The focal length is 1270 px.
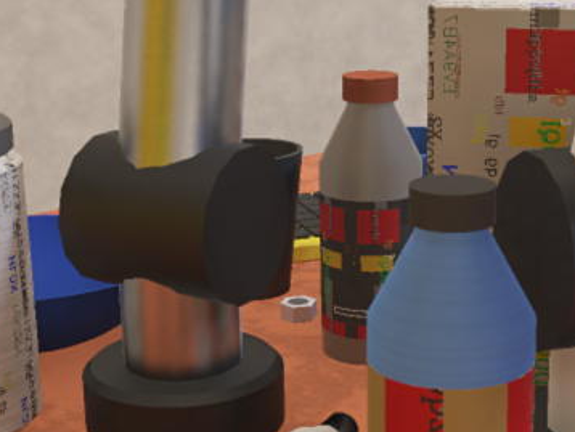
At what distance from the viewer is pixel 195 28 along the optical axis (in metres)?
0.554

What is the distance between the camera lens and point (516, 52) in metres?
0.547

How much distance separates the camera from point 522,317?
1.407 feet

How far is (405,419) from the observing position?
0.430 m

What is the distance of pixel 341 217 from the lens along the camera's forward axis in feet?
2.201

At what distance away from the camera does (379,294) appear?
0.442 meters

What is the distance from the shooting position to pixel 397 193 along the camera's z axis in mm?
664

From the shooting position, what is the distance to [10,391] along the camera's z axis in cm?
60.1

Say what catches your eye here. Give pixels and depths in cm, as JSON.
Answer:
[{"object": "bottle", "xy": [362, 207], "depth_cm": 66.4}, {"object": "nut", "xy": [299, 309], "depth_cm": 75.2}]
